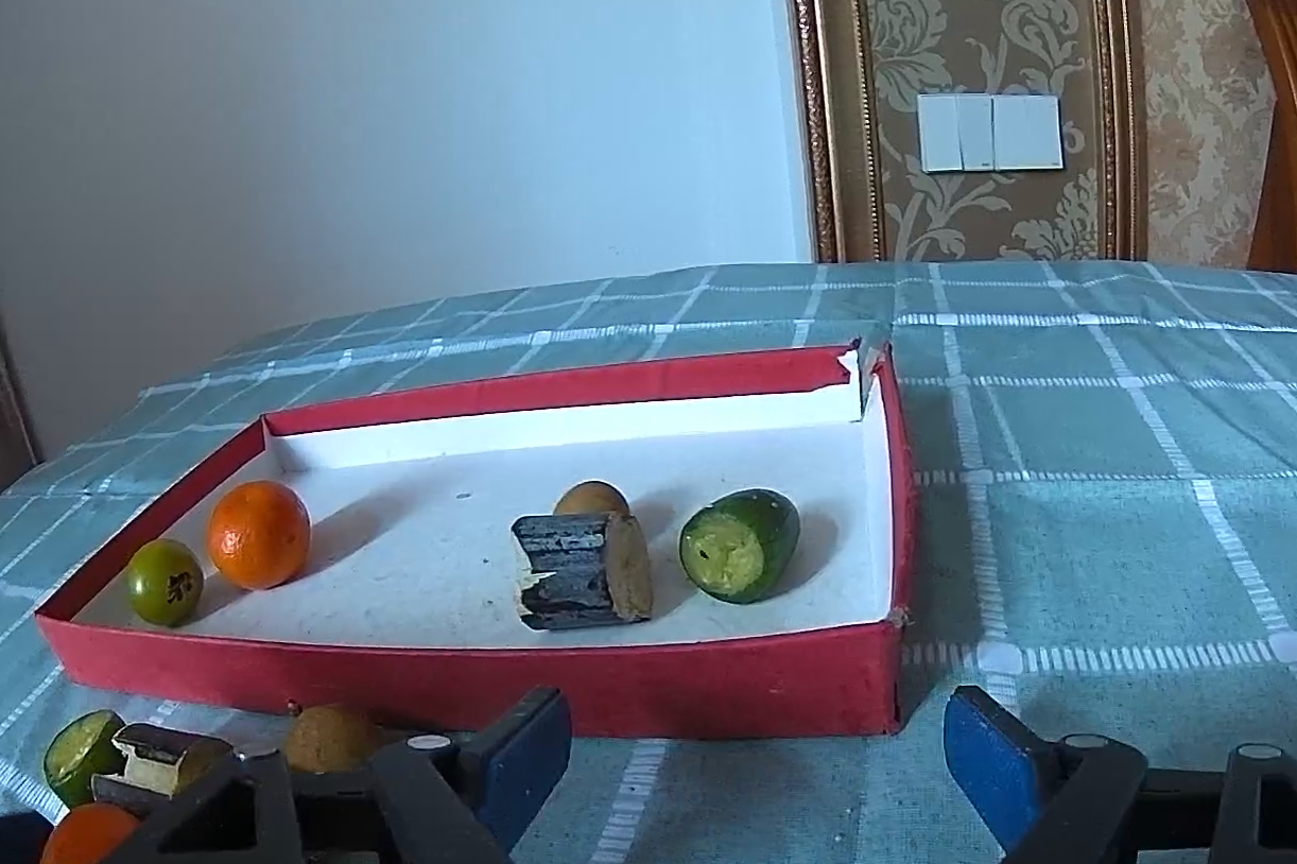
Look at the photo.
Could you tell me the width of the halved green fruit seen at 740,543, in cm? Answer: Around 3.1 cm across.
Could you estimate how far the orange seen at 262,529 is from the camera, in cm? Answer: Its depth is about 25.6 cm.
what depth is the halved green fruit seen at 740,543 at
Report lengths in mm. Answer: About 226 mm from the camera.
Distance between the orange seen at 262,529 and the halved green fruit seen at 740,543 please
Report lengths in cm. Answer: I'd say 18.3 cm.
